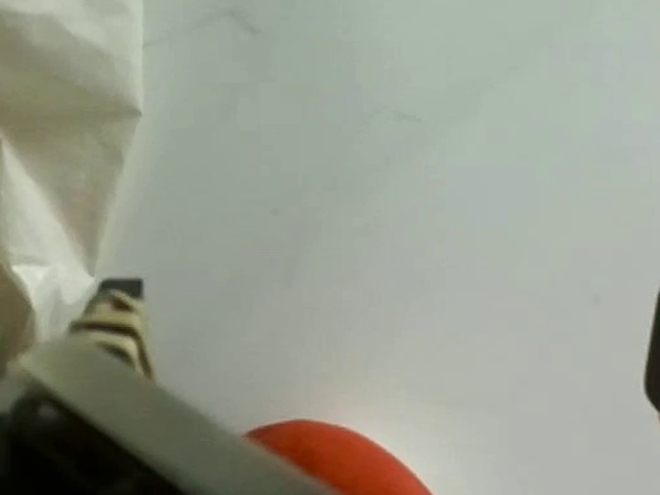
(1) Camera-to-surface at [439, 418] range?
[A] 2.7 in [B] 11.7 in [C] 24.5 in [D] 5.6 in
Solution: B
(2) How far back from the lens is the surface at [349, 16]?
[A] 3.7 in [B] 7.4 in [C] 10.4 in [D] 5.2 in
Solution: C
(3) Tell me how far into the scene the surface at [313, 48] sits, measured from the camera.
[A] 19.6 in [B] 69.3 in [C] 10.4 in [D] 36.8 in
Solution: C
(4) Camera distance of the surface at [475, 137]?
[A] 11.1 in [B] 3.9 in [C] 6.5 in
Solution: A
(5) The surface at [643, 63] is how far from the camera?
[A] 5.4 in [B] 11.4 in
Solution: B
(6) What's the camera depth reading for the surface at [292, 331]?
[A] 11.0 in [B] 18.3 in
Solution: A
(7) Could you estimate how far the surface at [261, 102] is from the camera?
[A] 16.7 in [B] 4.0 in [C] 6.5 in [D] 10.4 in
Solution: D
